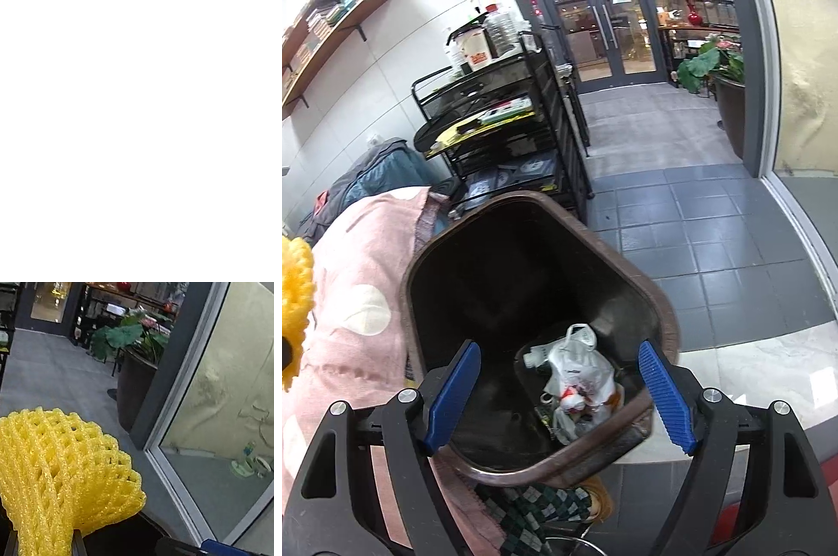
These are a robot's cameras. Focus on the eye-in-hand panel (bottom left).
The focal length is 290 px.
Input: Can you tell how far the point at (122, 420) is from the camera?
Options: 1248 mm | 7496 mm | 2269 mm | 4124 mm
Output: 2269 mm
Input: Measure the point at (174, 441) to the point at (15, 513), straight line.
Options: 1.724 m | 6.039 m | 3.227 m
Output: 1.724 m
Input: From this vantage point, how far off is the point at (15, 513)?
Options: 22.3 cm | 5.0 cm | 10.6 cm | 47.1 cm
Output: 10.6 cm
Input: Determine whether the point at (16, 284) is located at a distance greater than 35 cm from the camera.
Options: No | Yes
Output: Yes
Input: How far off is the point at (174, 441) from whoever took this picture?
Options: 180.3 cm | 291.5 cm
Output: 180.3 cm
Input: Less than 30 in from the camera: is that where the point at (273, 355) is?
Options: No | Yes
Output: No
